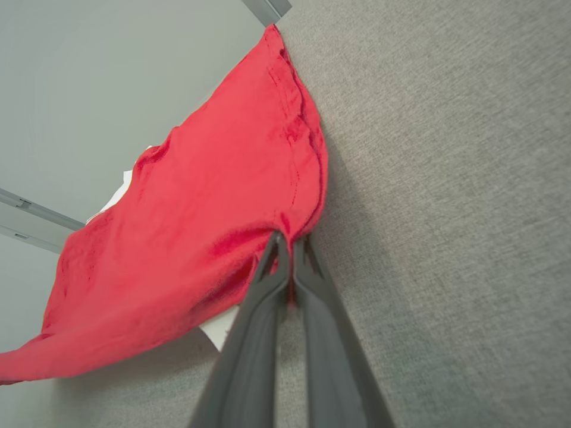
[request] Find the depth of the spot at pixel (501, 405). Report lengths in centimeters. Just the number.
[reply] 9.4
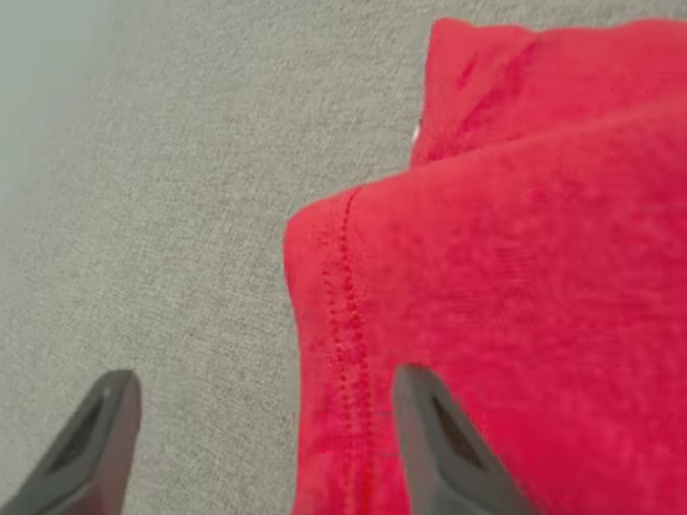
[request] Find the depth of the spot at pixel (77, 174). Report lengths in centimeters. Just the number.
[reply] 36.8
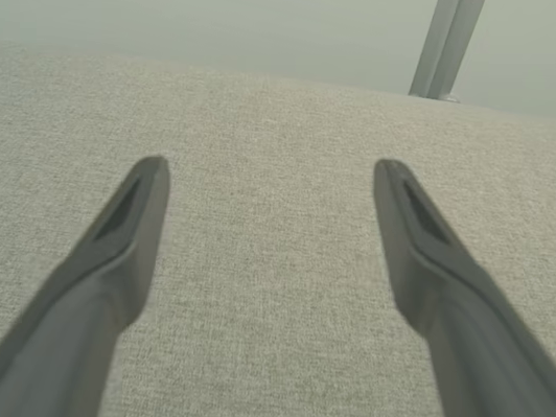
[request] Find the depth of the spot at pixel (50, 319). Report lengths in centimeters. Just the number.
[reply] 6.9
